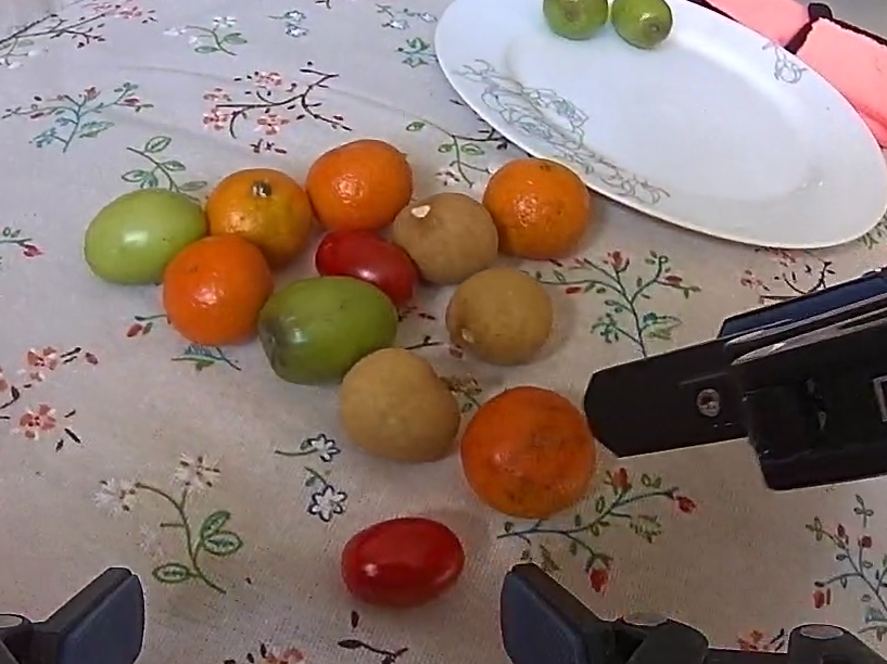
Q: What does the red cherry tomato at pixel column 398, row 560 measure across?
A: 2.7 cm
Q: I'm trying to tell which is farther from the camera, the red cherry tomato at pixel column 398, row 560 or the white plate.
A: The white plate
Q: Now find how far the orange at pixel column 526, row 443 is from the white plate at pixel column 718, row 135.
A: 21.1 cm
